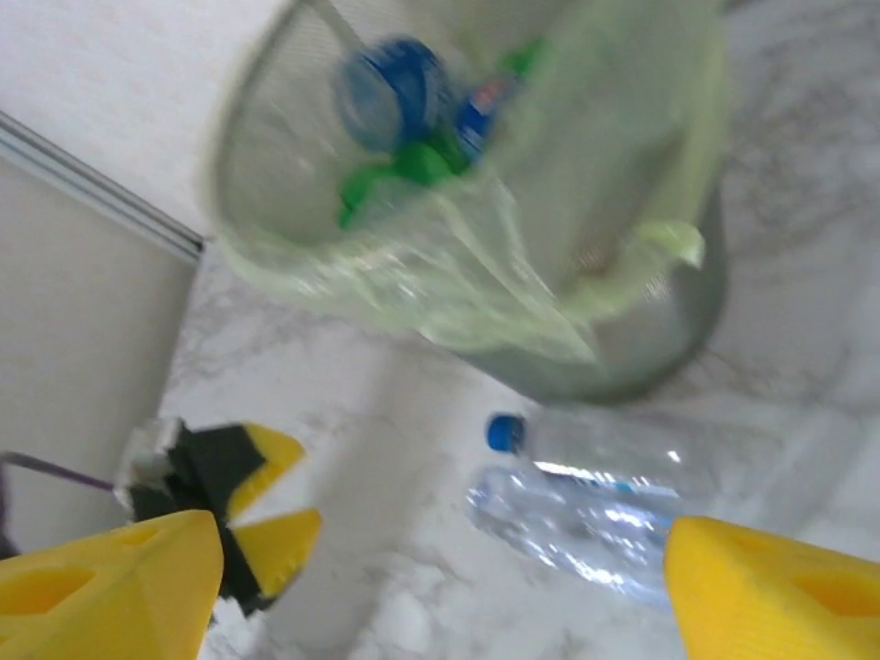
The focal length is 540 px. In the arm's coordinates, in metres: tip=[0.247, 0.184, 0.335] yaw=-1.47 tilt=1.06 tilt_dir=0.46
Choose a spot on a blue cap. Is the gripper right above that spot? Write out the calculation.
Blue cap: at (505, 429)
Where the gripper would land: (724, 616)
Error right in the picture ≈ -0.117 m
Error up in the picture ≈ 0.127 m
Picture right, in the arm's axes = (cos(yaw), sin(yaw)) = (cos(-1.47), sin(-1.47)) = (0.101, -0.995)
Picture up, in the arm's axes = (-sin(yaw), cos(yaw)) = (0.995, 0.101)
Move = error right × picture right + error up × picture up = -0.117 × (0.101, -0.995) + 0.127 × (0.995, 0.101) = (0.115, 0.129) m
Goal = tip + move = (0.247, 0.184) + (0.115, 0.129) = (0.362, 0.313) m
Length of the move = √(0.115² + 0.129²) = 0.173 m
Lined up (within 0.02 m)? 0.173 ≥ 0.02, so no
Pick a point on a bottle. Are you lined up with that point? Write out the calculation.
Bottle: at (655, 454)
Where the gripper would land: (724, 616)
Error right in the picture ≈ -0.021 m
Error up in the picture ≈ 0.103 m
Picture right, in the arm's axes = (cos(yaw), sin(yaw)) = (cos(-1.47), sin(-1.47)) = (0.101, -0.995)
Picture up, in the arm's axes = (-sin(yaw), cos(yaw)) = (0.995, 0.101)
Move = error right × picture right + error up × picture up = -0.021 × (0.101, -0.995) + 0.103 × (0.995, 0.101) = (0.100, 0.031) m
Goal = tip + move = (0.247, 0.184) + (0.100, 0.031) = (0.347, 0.215) m
Length of the move = √(0.100² + 0.031²) = 0.105 m
Lined up (within 0.02 m)? 0.105 ≥ 0.02, so no
